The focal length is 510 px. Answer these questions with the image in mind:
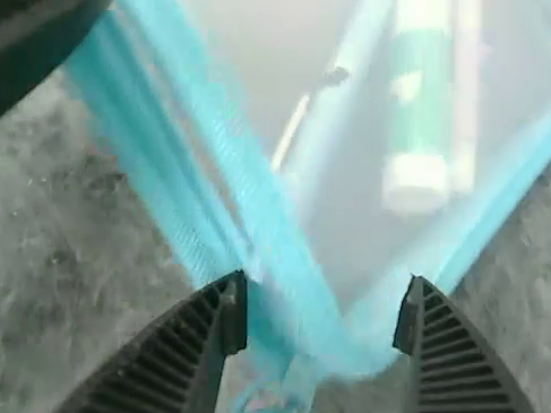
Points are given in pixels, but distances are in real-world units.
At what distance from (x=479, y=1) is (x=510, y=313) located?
0.143 metres

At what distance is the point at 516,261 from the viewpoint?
0.720 ft

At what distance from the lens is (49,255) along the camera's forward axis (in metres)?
0.196

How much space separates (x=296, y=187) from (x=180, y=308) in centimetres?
9.4

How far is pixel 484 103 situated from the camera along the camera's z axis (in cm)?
22.9

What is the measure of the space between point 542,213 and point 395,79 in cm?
8.9

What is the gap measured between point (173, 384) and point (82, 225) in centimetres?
12.2

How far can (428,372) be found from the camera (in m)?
0.095

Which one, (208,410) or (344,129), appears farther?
(344,129)

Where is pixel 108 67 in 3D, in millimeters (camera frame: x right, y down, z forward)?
(-39, -32, 120)

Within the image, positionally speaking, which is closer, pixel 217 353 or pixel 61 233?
pixel 217 353

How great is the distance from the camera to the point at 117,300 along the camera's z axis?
0.643ft

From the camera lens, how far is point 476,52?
232 millimetres

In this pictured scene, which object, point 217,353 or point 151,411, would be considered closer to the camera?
point 151,411

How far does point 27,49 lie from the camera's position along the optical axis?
3.56 inches

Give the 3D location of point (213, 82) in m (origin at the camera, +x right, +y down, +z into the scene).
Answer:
(-0.013, -0.026, 0.108)

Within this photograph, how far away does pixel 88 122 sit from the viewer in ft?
0.675
